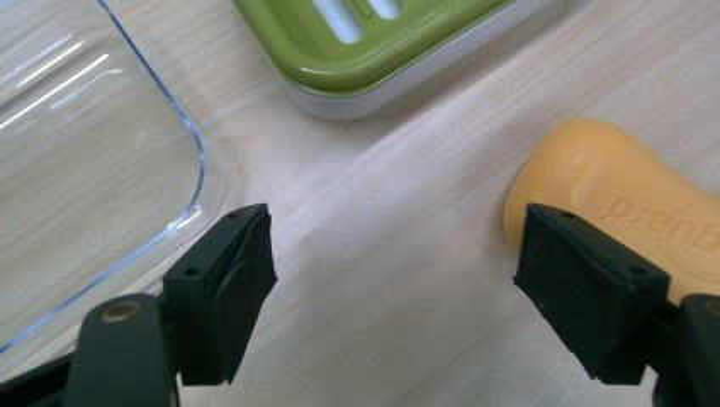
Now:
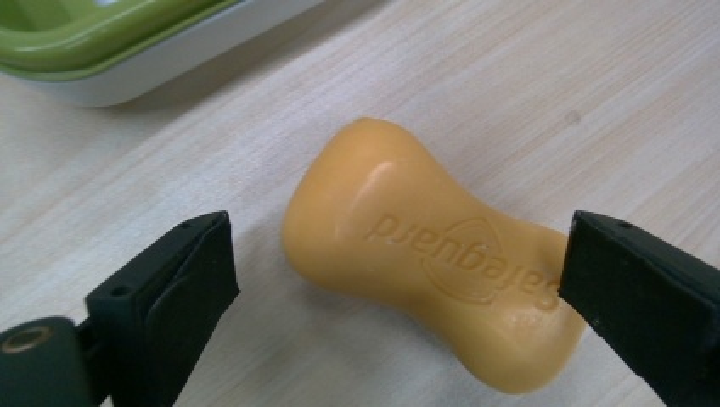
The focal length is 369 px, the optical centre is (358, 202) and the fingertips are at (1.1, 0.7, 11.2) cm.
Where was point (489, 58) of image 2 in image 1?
[673, 58]
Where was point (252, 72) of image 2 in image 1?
[453, 87]
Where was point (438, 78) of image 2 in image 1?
[622, 81]
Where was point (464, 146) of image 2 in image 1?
[654, 142]
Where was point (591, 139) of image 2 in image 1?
out of view
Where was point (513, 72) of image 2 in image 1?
[700, 68]
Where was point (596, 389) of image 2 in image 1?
out of view
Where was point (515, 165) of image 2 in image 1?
[711, 157]
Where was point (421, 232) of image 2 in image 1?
[655, 214]
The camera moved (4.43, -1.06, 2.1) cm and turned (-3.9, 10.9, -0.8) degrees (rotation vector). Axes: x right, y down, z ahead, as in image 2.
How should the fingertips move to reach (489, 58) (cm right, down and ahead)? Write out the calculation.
Same point in image 1: (673, 58)
Lens distortion: small
Without the rotation = (673, 58) rotated by (3.9, -10.9, 0.8) degrees = (576, 53)
Shift in x = 576 - 489 = 87 px
Pixels from centre = 576 - 358 = 218 px
Depth = (focal length · move right - pixels from centre · move ahead) / shift = (369 · 4.43 - 218 · 2.1) / 87 = (1634.67 - 457.8) / 87 = 1176.87 / 87 = 13.5 cm
Right of the camera = (x - centre x) · depth / focal length = (489 - 358) · 13.5 / 369 = 4.8 cm
Down from the camera = (y - centre y) · depth / focal length = (58 - 202) · 13.5 / 369 = -5.3 cm
Offset = (right, down, depth) - fingertips = (4.8, -5.3, 13.5) - (1.1, 0.7, 11.2) = (3.7, -6.0, 2.3) cm
Between the fingers? no
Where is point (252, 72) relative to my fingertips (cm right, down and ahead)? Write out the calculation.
Same point in image 1: (453, 87)
Lens distortion: small
Without the rotation = (453, 87) rotated by (3.9, -10.9, 0.8) degrees = (384, 64)
Shift in x = 384 - 252 = 132 px
Pixels from centre = 384 - 358 = 26 px
Depth = (focal length · move right - pixels from centre · move ahead) / shift = (369 · 4.43 - 26 · 2.1) / 132 = (1634.67 - 54.6) / 132 = 1580.07 / 132 = 12.0 cm
Right of the camera = (x - centre x) · depth / focal length = (252 - 358) · 12.0 / 369 = -3.4 cm
Down from the camera = (y - centre y) · depth / focal length = (72 - 202) · 12.0 / 369 = -4.2 cm
Offset = (right, down, depth) - fingertips = (-3.4, -4.2, 12.0) - (1.1, 0.7, 11.2) = (-4.5, -4.9, 0.8) cm
Between the fingers? no
